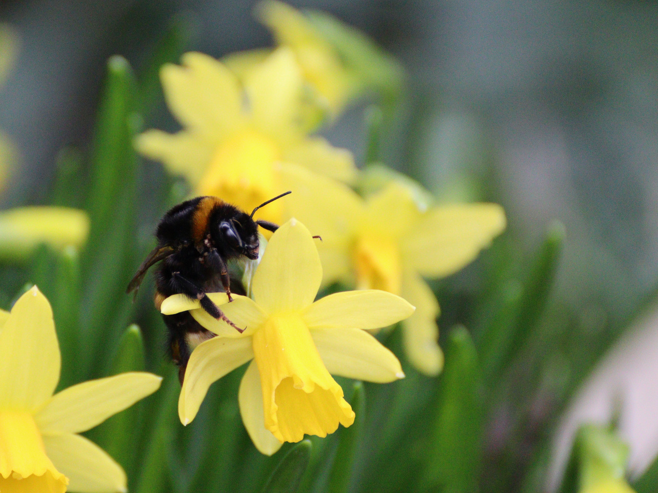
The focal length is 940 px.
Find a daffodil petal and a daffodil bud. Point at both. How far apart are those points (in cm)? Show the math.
Daffodil petal: at (25, 356), depth ≈ 13.1 cm
Daffodil bud: at (23, 230), depth ≈ 19.7 cm
Gap in the image plane ≈ 2.4 cm
Depth gap = 19.7 - 13.1 = 6.6 cm
Straight-line distance = √(gap in the image plane² + depth gap²) = √(2.4² + 6.6²) = 7.0 cm
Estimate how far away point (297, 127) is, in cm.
18.8
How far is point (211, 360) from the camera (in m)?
0.134
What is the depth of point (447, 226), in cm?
17.2
